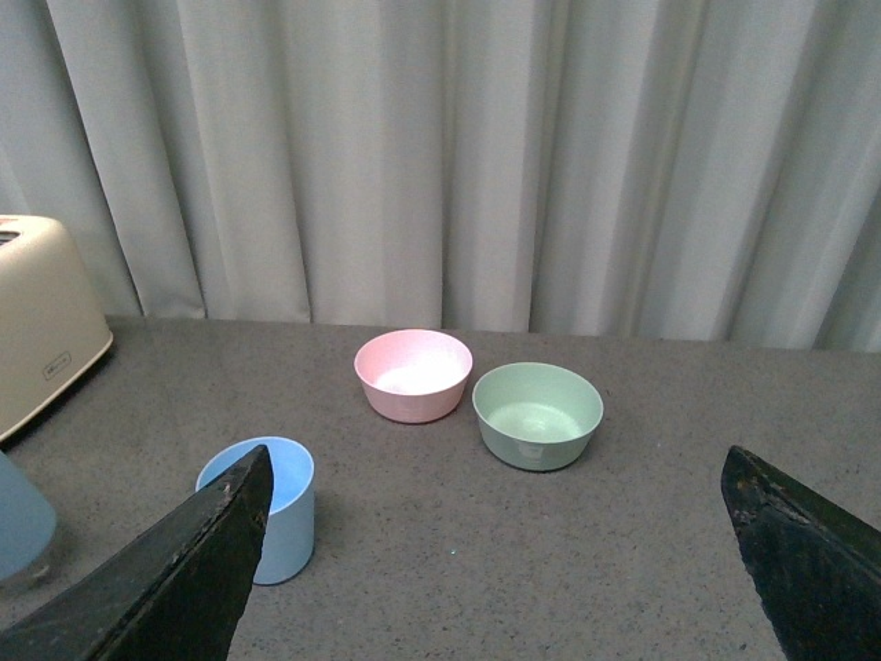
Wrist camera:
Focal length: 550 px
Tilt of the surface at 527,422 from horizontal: 6 degrees
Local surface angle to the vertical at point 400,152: 2 degrees
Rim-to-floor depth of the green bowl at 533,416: 4 cm
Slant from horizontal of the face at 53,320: 88 degrees
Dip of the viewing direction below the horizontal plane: 30 degrees
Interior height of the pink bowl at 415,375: 4 cm
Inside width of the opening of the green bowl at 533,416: 11 cm
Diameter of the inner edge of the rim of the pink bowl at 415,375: 11 cm
